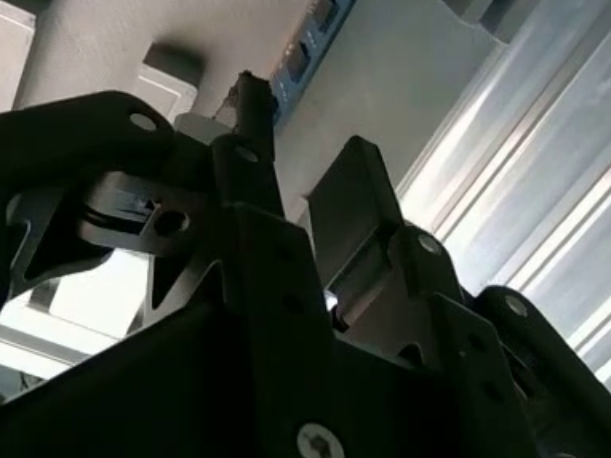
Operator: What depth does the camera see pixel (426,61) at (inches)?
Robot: 7.3 inches.
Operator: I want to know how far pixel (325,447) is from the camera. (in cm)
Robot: 6.9 centimeters.
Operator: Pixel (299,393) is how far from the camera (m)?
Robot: 0.073 meters.
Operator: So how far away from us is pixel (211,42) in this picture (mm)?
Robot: 179 millimeters.
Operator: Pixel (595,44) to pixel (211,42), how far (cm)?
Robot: 11.4 centimeters.
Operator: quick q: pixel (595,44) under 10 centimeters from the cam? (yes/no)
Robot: No.
